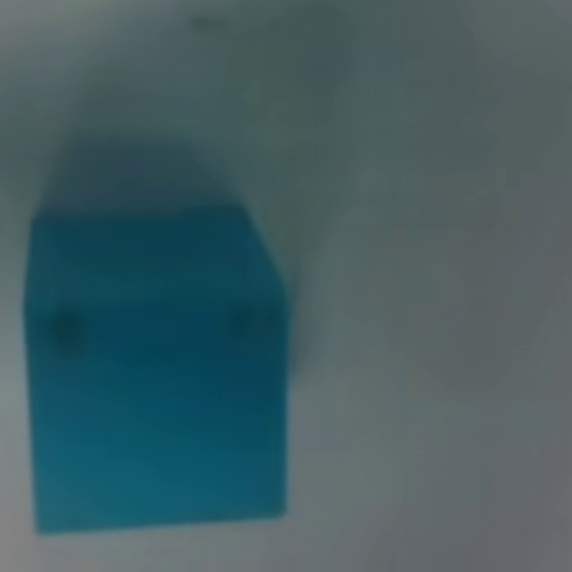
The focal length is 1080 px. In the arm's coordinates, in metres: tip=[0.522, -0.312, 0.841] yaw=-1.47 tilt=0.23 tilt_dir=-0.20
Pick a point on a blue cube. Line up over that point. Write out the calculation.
Blue cube: at (155, 312)
Spot straight below the gripper: (172, 303)
Offset right in the picture ~ -0.003 m
Offset up in the picture ~ -0.001 m
Picture right, in the arm's axes = (cos(yaw), sin(yaw)) = (cos(-1.47), sin(-1.47)) = (0.101, -0.995)
Picture up, in the arm's axes = (-sin(yaw), cos(yaw)) = (0.995, 0.101)
Move = offset right * picture right + offset up * picture up = -0.003 * (0.101, -0.995) + (-0.001) * (0.995, 0.101) = (-0.001, 0.003) m
Goal = tip + move = (0.522, -0.312) + (-0.001, 0.003) = (0.521, -0.309) m
Distance to move = sqrt((-0.001)**2 + 0.003**2) = 0.003 m
Already lined up (within 0.02 m)? 0.003 < 0.02, so yes
